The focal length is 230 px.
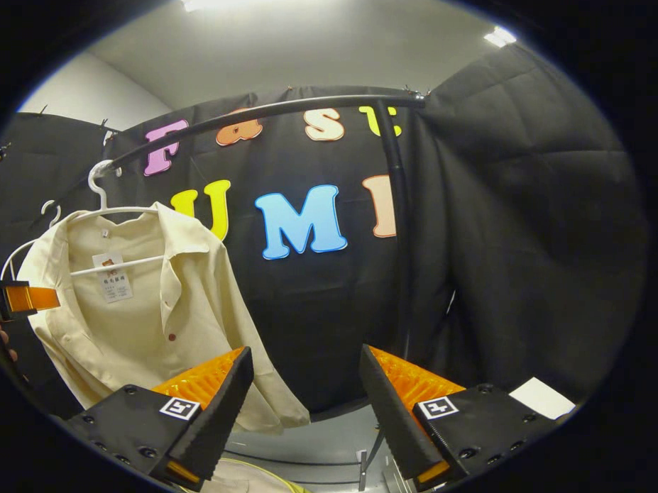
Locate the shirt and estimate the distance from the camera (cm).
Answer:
[135, 306], 24.9 cm

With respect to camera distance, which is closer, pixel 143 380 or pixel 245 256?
pixel 143 380

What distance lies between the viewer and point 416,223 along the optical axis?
0.94 m

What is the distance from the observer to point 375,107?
0.700 ft

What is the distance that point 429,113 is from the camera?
33.44 inches

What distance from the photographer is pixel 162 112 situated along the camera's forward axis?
4.626 ft

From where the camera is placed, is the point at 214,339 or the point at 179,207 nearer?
the point at 214,339

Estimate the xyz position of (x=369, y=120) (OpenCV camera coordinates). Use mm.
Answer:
(209, -686, 926)

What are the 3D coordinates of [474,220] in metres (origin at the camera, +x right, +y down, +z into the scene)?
(0.576, -0.121, 0.755)

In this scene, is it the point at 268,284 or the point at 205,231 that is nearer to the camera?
the point at 205,231

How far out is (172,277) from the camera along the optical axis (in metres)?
0.26

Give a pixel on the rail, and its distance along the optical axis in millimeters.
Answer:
(277, 111), 214 millimeters

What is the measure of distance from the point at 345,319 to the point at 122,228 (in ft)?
2.85

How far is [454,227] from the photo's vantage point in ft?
2.82

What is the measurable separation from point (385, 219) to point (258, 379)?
80.2 cm

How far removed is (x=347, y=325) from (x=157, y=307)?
2.587ft

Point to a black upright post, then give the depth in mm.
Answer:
[402, 228], 239 mm

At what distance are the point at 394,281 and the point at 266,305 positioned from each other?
54.8 cm

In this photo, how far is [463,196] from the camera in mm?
794

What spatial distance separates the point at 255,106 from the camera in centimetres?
86.5
